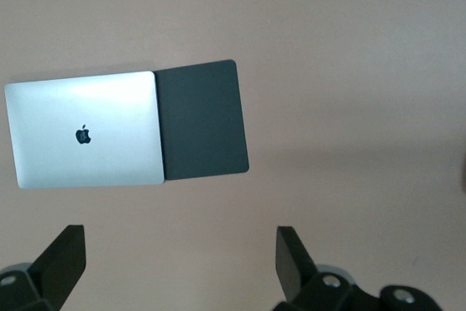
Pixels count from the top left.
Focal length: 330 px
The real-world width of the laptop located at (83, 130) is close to 21cm.
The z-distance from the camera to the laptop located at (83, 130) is 62cm.
